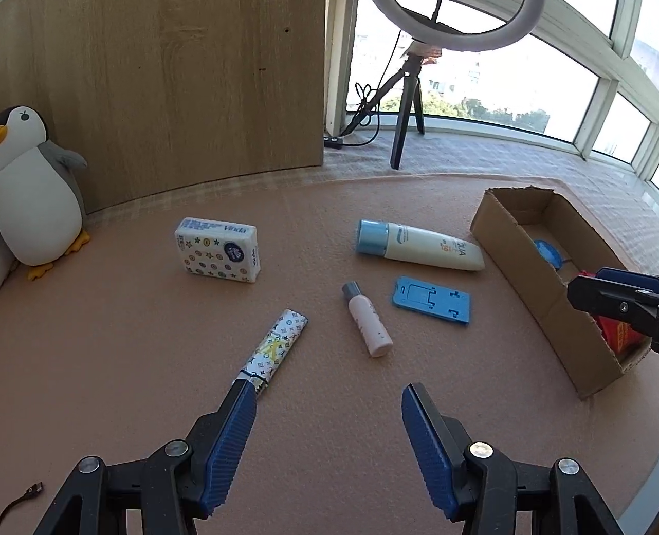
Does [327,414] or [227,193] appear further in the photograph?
[227,193]

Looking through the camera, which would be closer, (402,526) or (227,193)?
(402,526)

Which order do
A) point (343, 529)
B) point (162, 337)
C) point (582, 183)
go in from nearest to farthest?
point (343, 529) → point (162, 337) → point (582, 183)

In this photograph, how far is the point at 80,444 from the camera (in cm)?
16.7

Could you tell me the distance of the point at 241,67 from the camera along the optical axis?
0.34 metres

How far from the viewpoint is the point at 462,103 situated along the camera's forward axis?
0.63 meters

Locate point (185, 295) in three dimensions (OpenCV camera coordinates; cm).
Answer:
(-13.6, 2.4, 27.8)

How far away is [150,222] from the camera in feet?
1.15

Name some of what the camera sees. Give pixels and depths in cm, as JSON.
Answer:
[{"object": "tissue pack", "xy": [218, 250], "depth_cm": 26.4}, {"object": "patterned lighter", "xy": [273, 350], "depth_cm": 23.6}, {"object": "blue phone stand", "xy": [432, 299], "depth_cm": 28.8}, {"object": "cardboard box", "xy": [533, 281], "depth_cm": 28.2}, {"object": "small pink bottle", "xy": [367, 319], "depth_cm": 25.4}, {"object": "wooden board", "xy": [147, 71], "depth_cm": 29.4}]

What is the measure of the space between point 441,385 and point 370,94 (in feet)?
1.51

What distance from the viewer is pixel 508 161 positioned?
57.6 centimetres

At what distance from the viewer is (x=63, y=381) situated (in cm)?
20.0

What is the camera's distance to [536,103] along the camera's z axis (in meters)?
0.66

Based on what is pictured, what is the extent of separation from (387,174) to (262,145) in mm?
185

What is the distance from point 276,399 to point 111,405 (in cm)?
14.2

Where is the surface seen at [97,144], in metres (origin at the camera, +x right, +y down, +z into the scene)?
(-0.307, -0.176, 0.318)

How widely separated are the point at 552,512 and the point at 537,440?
8.62 inches

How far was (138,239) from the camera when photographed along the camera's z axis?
0.33 m
